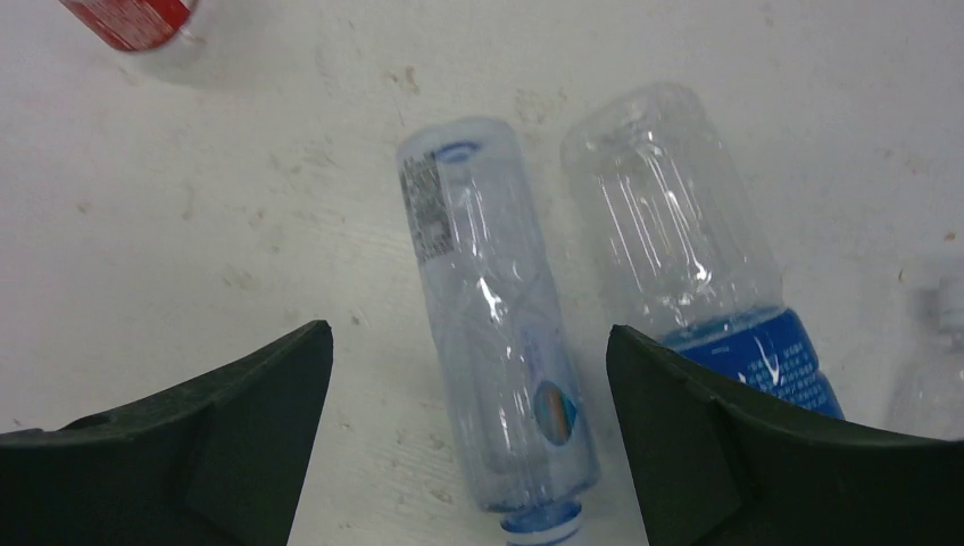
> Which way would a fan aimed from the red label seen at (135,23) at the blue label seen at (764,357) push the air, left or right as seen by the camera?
right
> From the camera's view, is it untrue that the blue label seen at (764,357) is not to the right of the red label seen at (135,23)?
yes
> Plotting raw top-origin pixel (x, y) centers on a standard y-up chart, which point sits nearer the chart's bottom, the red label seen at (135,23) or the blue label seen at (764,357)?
the red label
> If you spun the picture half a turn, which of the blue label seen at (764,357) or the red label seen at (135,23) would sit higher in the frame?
the blue label
